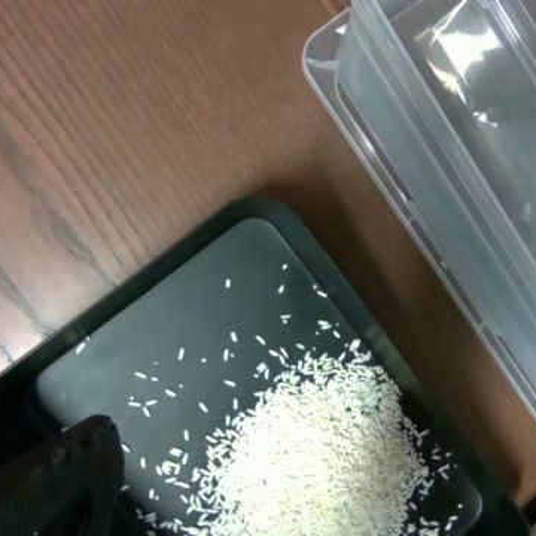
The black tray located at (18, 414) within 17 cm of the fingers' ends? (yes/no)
no
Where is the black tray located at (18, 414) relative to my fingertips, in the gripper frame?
left 17.1 cm, then down 11.5 cm, then forward 12.9 cm
